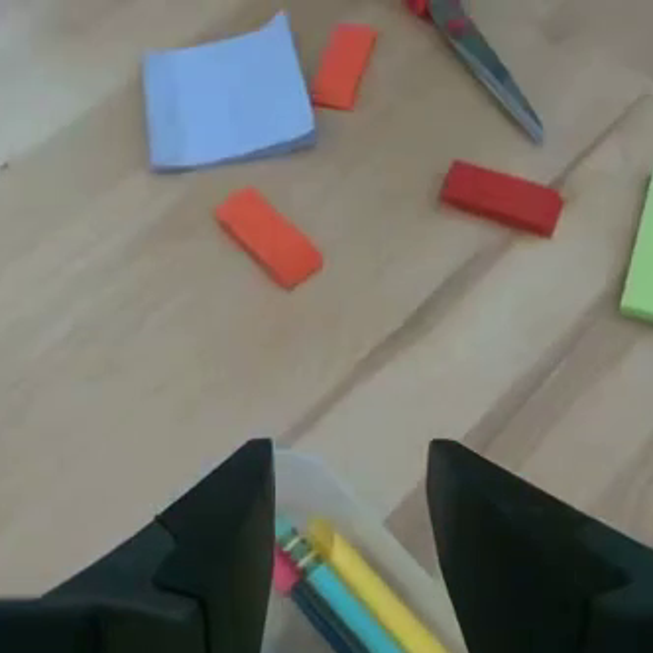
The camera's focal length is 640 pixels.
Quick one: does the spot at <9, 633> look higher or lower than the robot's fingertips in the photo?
lower
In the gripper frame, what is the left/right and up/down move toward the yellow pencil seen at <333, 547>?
0.2 cm to the right / 7.1 cm down
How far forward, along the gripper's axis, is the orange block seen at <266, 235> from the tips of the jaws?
16.9 cm
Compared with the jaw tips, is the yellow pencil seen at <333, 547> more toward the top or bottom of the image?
bottom
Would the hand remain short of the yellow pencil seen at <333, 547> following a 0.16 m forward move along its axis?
nope
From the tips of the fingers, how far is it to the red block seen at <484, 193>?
19.3 cm
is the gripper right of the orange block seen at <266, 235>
yep
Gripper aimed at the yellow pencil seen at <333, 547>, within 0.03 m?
nope
